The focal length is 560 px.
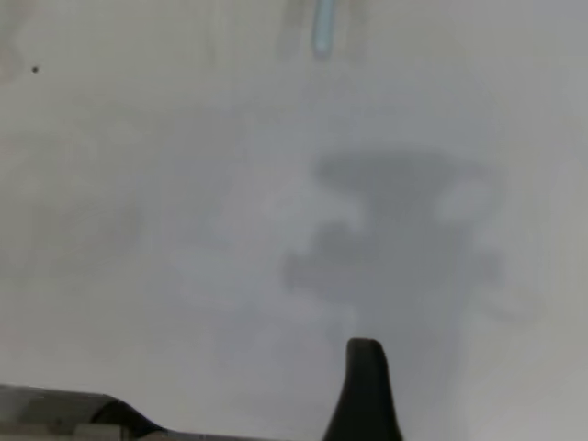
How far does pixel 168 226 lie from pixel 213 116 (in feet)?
0.300

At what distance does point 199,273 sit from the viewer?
1.417 feet

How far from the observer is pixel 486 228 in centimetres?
43.1

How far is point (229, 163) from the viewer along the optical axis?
429 millimetres

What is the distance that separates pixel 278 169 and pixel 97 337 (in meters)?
0.191

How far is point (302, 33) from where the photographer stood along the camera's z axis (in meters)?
0.426

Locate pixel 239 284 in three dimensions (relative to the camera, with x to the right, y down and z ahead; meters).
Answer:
(-0.039, 0.045, 0.432)

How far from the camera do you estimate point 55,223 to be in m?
0.430

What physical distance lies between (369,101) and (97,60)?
0.683ft

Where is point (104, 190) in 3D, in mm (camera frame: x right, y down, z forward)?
(-142, -27, 429)

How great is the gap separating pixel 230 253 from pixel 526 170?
0.773 feet

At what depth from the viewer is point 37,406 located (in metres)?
0.436

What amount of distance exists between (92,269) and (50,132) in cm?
10.9

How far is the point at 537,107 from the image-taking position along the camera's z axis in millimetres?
428

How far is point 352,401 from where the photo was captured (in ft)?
0.314

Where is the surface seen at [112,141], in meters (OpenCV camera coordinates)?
(-0.135, -0.064, 0.428)

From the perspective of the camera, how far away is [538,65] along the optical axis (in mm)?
427

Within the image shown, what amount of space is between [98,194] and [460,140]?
0.279 m
